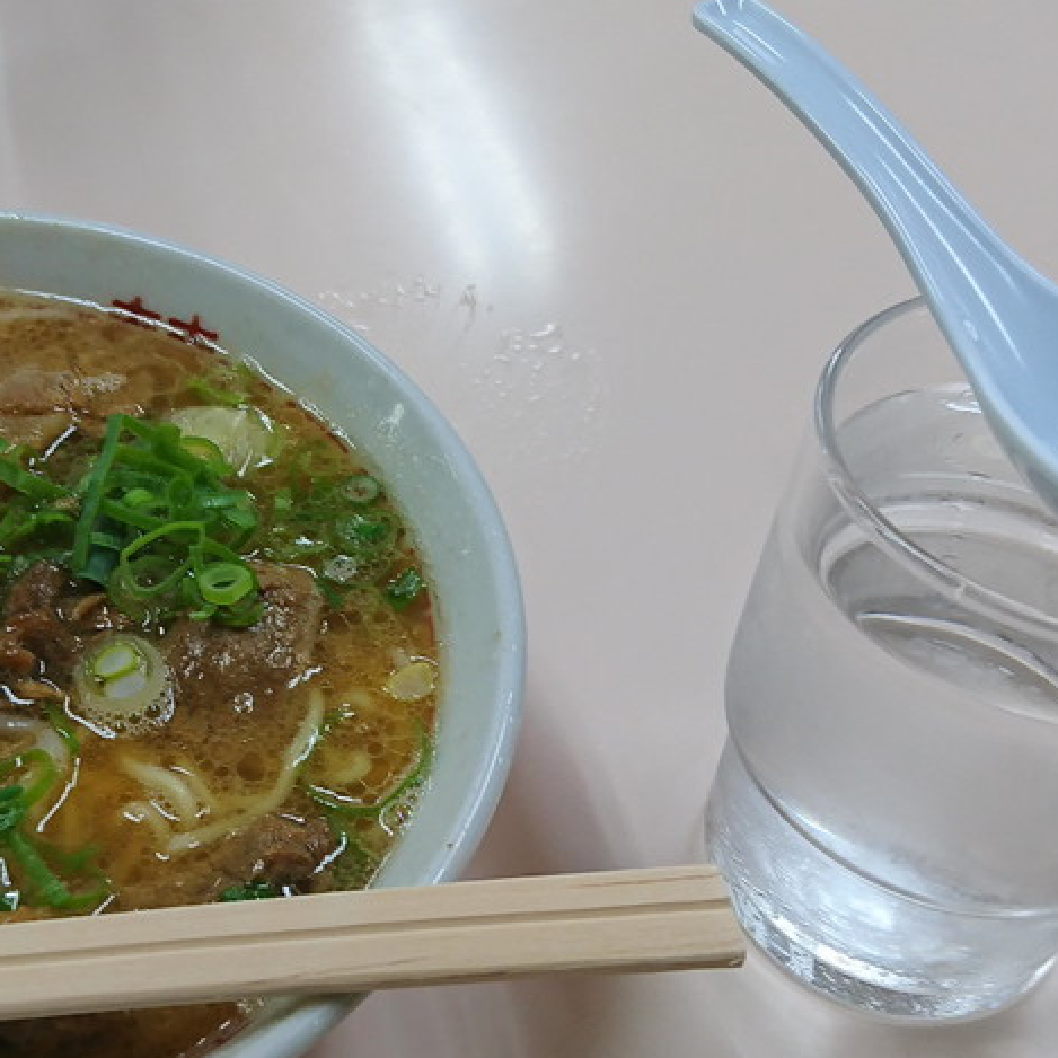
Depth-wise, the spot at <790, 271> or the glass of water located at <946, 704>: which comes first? The glass of water located at <946, 704>
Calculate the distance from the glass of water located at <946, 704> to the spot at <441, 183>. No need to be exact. 23 cm
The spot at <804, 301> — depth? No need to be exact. 39 cm
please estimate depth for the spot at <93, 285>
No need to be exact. 33 cm
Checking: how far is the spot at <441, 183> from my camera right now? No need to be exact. 43 cm
